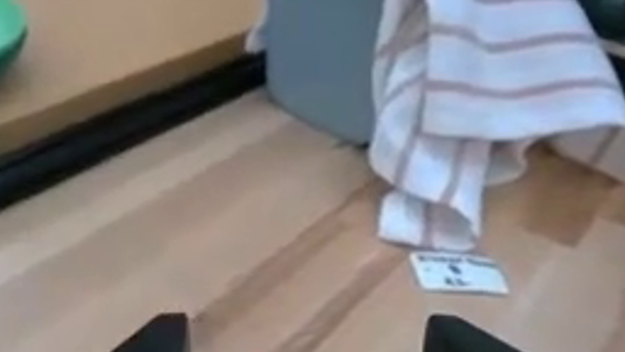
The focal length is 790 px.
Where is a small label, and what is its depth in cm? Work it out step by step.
Pixel: (452, 272)
Edge pixels: (413, 271), (500, 275)
Size in the image = √((500 − 413)² + (275 − 271)²) = 87 px
Actual size ≈ 5.0 cm
Distance = focal length × actual size / size in the image = 790 × 5.0 / 87 = 45.4 cm
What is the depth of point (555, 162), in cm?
57.2
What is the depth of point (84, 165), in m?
0.498
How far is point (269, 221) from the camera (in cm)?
46.9
